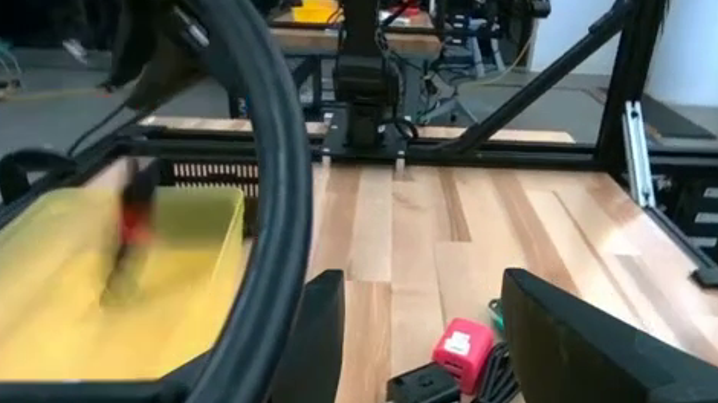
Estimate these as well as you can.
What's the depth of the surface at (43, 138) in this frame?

Around 3.166 m.

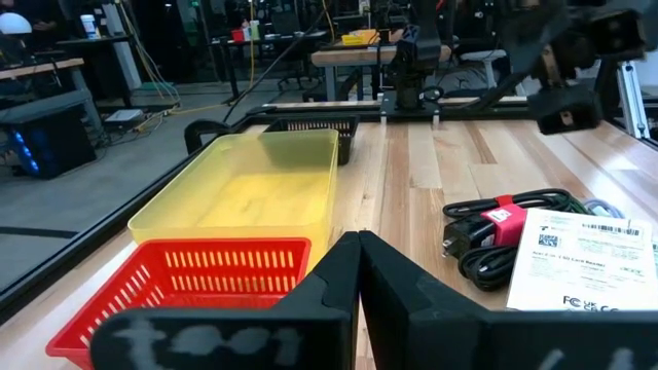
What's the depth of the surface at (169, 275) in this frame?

Around 0.296 m.

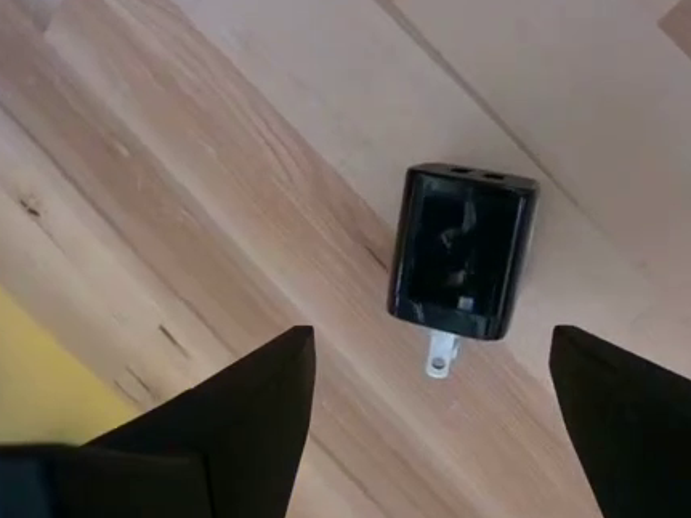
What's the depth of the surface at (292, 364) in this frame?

Around 0.089 m.

